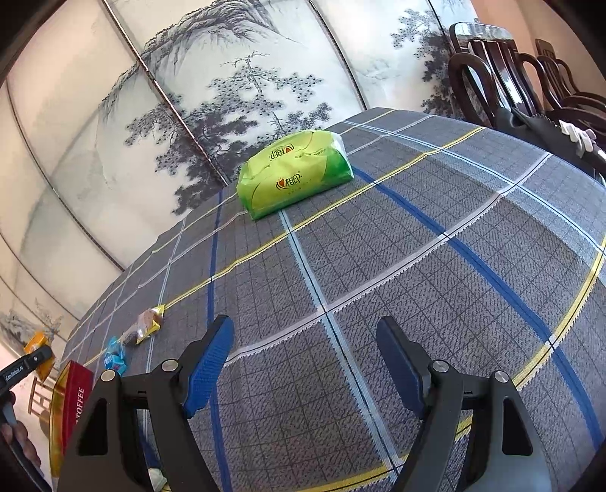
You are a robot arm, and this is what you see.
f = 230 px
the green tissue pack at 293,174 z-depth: 24.8 cm
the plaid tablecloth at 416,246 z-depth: 15.6 cm
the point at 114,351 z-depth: 21.8 cm
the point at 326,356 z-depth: 13.3 cm
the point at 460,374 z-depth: 6.2 cm
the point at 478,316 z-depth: 10.2 cm
